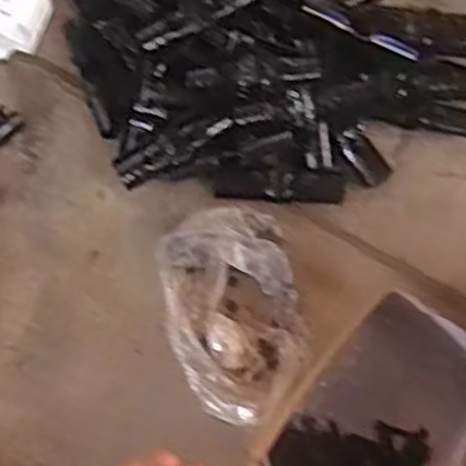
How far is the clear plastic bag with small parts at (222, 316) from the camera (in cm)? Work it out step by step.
Edges: (212, 208), (254, 426)
True span: about 20.8 cm
Apparent span = sqrt((254 - 212)^2 + (426 - 208)^2) = 222 px
Focal length: about 820 px
Distance from the camera = focal length * true span / apparent span = 820 * 20.8 / 222 = 76.8 cm
